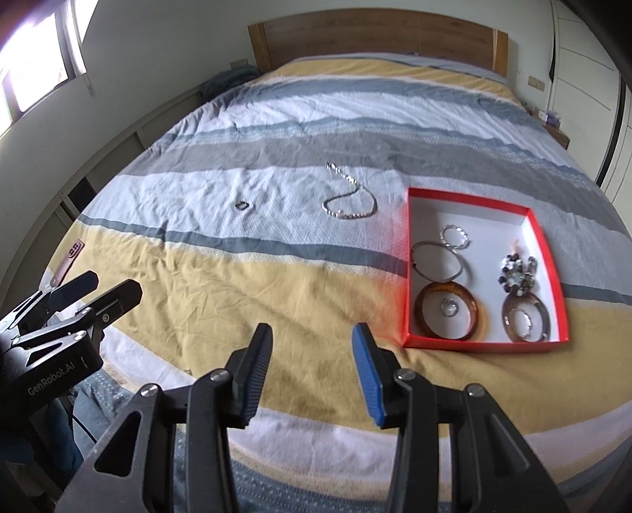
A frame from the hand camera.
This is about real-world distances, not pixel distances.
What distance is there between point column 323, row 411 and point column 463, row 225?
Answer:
29.2 centimetres
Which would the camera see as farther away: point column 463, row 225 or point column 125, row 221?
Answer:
Point column 125, row 221
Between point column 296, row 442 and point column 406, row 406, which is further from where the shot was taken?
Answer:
Point column 296, row 442
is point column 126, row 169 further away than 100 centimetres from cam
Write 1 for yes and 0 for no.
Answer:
0
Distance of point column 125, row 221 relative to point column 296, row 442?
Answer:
53.3 centimetres
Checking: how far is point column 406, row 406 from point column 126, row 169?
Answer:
92.9 centimetres
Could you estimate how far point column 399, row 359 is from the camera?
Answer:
19.8 centimetres
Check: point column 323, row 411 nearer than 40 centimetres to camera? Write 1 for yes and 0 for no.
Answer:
1
